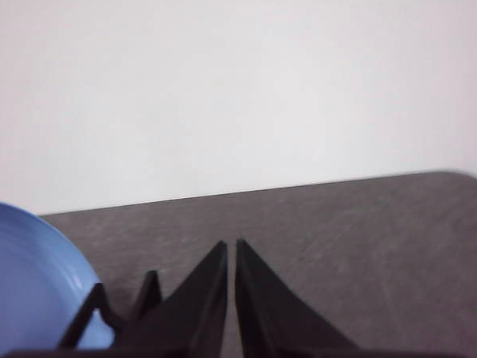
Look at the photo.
| the blue plate located at (17, 279) offset from gripper (L/R) | Left by 7.8 inches |
| axial distance tip to the blue plate located at (17, 279) | 6.7 inches |
